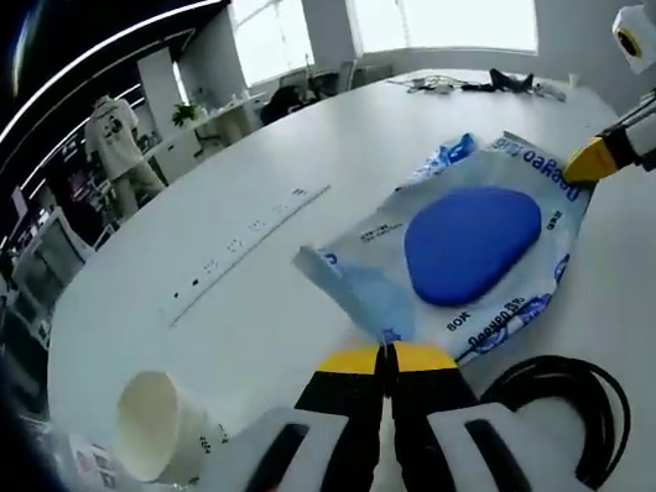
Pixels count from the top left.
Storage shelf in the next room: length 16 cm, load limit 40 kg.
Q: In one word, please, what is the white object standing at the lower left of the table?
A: Cup
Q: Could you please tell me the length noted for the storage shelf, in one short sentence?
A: The storage shelf's length is noted as 16 cm.
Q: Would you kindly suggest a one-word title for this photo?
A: Robotics
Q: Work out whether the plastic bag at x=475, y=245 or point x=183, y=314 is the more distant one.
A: point x=183, y=314
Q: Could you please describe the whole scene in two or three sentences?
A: A gripper with yellow and black fingers reaches over a white table toward a crumpled wipes package with a blue lid, while another yellow-tipped gripper is at the right. A paper cup, a coiled black cable and a flat strip with dark markings also lie on the table. Behind it is an office-like room with bright windows and a person standing at the left.
